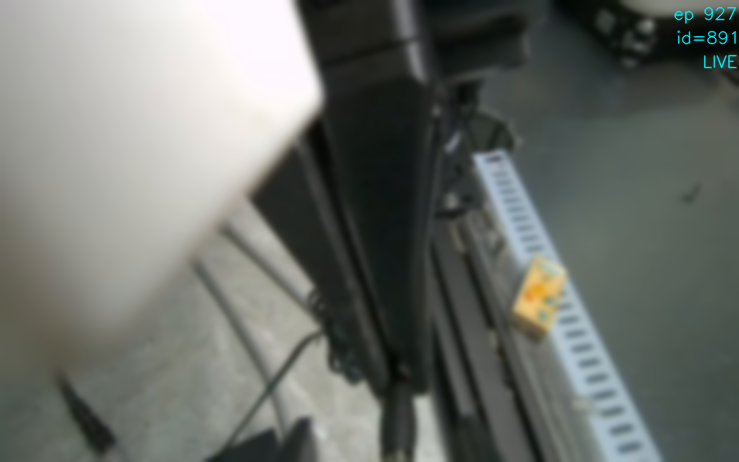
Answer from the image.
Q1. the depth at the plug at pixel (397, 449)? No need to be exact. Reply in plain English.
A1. The plug at pixel (397, 449) has a depth from the camera of 0.10 metres.

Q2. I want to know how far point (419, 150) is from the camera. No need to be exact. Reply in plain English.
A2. The camera sees point (419, 150) at a depth of 0.08 metres.

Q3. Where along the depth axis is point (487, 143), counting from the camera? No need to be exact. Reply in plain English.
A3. Along the camera's viewing axis, point (487, 143) is 0.47 metres out.

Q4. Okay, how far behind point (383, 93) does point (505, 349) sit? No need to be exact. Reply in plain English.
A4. Compared with point (383, 93), point (505, 349) is farther from the lens by 0.27 metres.

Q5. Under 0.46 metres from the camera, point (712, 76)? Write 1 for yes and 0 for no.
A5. 0

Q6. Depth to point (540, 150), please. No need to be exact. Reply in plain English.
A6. From the look of it, point (540, 150) is 0.47 metres from the camera.

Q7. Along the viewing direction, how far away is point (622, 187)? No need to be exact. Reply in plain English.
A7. In camera coordinates, point (622, 187) has a depth of 0.45 metres.

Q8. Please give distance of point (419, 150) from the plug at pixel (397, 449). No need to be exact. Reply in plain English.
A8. From point (419, 150) to the plug at pixel (397, 449) it is 0.06 metres.

